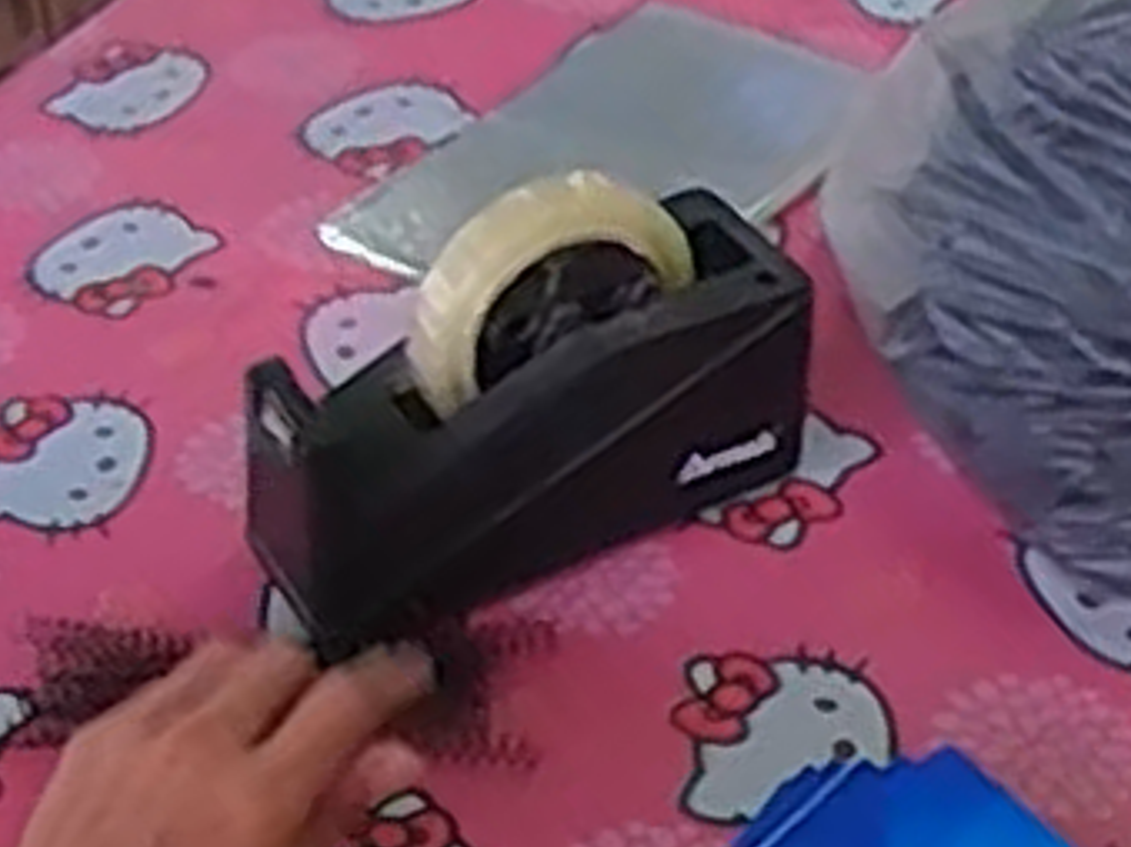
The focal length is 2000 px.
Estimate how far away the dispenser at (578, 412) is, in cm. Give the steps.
Opposite edges: (246, 535), (812, 306)
Real size ≈ 21.9 cm
Size in pixels = sqrt((812 - 246)^2 + (535 - 306)^2) = 611 px
Distance = focal length * real size / size in pixels = 2000 * 21.9 / 611 = 71.7 cm
